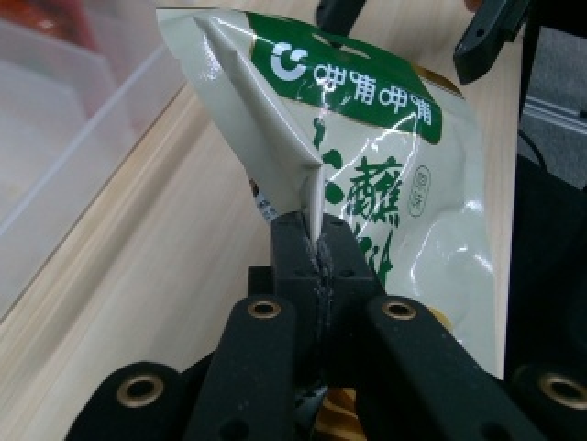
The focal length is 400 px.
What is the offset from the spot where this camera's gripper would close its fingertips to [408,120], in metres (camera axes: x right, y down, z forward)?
(0.035, -0.041, 0.023)

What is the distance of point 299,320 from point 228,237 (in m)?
0.137

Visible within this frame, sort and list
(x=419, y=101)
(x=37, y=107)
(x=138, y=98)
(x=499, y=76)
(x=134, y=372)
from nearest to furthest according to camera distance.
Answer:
1. (x=134, y=372)
2. (x=419, y=101)
3. (x=138, y=98)
4. (x=37, y=107)
5. (x=499, y=76)

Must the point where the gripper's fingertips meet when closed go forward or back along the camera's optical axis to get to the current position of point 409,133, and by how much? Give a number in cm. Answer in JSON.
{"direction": "forward", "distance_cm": 2.5}

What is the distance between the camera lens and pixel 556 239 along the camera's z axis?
0.311 m

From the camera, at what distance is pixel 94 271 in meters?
0.193

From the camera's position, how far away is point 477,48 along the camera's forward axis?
15.3 centimetres

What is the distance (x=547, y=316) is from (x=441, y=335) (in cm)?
26.2

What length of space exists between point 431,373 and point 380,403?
14 millimetres

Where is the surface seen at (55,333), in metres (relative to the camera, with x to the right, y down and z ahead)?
(-0.109, 0.052, 0.176)

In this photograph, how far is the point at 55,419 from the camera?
15.9cm

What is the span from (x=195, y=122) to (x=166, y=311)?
12.4 centimetres

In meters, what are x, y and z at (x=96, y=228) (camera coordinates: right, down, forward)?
(-0.105, 0.004, 0.206)

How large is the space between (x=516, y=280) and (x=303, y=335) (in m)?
0.269

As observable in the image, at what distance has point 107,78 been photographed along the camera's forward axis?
24.4 centimetres

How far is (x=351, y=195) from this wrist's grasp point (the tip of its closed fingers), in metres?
0.025

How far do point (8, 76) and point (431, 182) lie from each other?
25.9 centimetres

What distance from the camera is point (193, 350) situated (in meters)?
0.181

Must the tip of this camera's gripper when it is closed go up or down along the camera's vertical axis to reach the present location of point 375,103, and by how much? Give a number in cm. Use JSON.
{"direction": "up", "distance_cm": 4.5}

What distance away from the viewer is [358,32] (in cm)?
31.7

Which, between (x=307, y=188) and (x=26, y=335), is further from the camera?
(x=26, y=335)

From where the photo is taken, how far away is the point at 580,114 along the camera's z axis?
1.276 m

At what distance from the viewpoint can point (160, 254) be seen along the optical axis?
0.665ft

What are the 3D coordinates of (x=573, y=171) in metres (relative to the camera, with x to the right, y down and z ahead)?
(0.791, -0.138, 1.166)

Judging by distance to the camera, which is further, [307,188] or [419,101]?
[419,101]

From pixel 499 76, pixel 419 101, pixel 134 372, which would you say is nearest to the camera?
pixel 134 372

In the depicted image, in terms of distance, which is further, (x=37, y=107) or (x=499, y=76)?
(x=499, y=76)
